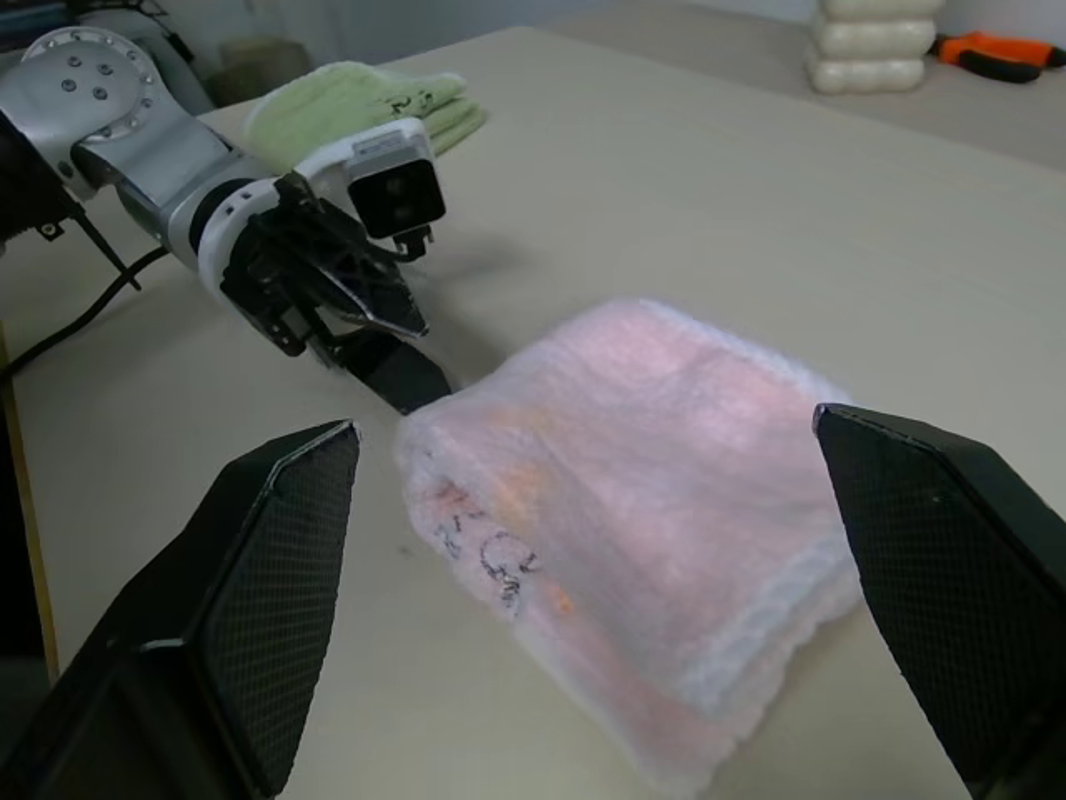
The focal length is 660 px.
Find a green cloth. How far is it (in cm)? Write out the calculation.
Pixel: (345, 99)
Opposite edges: (245, 124), (469, 99)
Size in pixels = √((469 − 245)² + (124 − 99)²) = 225 px
Physical size ≈ 17.9 cm
Distance from the camera = focal length × physical size / size in pixels = 660 × 17.9 / 225 = 52.5 cm
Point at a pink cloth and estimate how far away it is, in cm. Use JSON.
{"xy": [623, 490], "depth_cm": 21.5}
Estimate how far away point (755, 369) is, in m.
0.253
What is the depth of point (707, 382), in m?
0.252
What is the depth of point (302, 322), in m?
0.279
